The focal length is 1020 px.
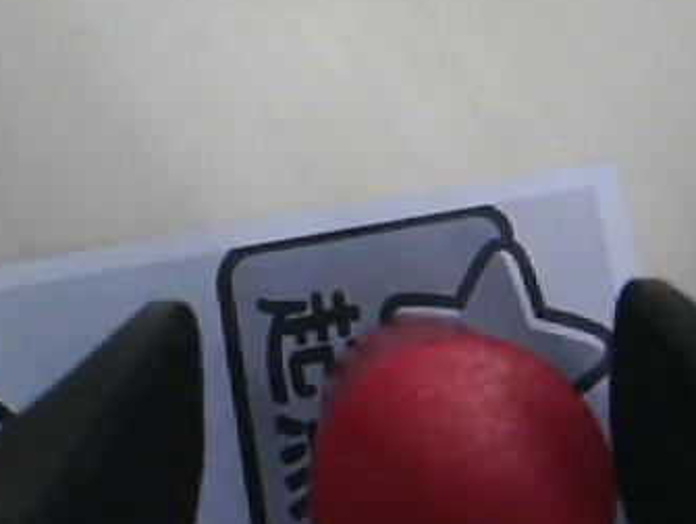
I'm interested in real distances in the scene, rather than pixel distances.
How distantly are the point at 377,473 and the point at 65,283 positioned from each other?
0.247ft

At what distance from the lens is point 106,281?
0.551ft

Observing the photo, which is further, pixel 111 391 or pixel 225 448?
pixel 225 448

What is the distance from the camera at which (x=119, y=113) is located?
6.64 inches

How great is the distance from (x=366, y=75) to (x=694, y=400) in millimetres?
92

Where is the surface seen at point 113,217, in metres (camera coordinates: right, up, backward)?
(-0.038, 0.007, -0.168)

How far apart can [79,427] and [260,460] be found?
81 mm

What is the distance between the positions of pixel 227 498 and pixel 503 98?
7.8cm

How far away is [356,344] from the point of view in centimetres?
15.6

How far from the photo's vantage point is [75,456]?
0.275ft

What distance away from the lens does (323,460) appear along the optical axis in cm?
11.4

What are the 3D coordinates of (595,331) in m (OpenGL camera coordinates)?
(0.040, -0.011, -0.169)

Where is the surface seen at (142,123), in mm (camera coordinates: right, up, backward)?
(-34, 23, -169)

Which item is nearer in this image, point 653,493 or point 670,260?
point 653,493

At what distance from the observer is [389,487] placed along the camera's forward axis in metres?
0.113

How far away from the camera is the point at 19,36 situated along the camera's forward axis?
6.63 inches

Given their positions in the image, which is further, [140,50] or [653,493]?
[140,50]

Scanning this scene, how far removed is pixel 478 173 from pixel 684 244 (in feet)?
0.118

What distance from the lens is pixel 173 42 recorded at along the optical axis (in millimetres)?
169

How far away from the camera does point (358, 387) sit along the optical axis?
114mm

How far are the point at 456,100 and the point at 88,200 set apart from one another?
63mm
